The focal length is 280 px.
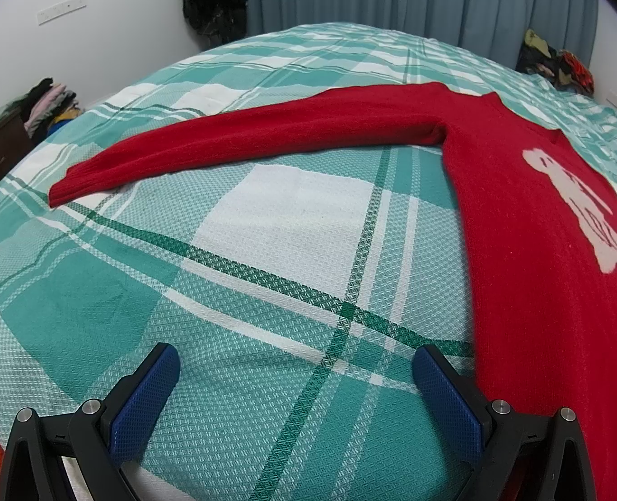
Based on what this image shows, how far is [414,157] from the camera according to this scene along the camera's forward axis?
174 mm

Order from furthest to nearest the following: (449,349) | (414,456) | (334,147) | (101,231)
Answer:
1. (334,147)
2. (101,231)
3. (449,349)
4. (414,456)

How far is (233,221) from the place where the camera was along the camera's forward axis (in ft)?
0.42

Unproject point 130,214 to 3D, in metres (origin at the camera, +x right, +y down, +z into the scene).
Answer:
(-0.106, -0.023, 0.141)

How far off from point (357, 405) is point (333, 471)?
0.88 inches

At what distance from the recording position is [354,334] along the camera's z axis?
9.1 centimetres

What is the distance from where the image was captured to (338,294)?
0.10 metres

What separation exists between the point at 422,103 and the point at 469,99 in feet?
0.38

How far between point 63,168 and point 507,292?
0.36m

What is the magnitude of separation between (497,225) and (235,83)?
327 mm

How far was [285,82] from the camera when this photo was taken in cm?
29.3

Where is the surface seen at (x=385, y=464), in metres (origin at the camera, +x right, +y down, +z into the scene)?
(0.024, 0.062, 0.061)

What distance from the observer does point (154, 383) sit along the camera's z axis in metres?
0.07

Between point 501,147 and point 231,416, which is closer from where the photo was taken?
point 231,416

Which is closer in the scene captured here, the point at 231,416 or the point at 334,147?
the point at 231,416

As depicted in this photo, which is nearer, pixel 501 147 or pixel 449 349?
pixel 449 349

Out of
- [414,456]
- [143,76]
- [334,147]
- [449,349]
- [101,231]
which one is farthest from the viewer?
[143,76]

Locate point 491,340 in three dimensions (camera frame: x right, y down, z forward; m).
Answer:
(0.072, 0.034, 0.087)

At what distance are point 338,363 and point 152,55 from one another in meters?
2.26

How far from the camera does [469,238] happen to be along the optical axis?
0.12 metres

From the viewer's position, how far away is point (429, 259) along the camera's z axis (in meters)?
0.11

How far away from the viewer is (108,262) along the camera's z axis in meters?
0.11

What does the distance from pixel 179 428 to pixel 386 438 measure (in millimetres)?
63
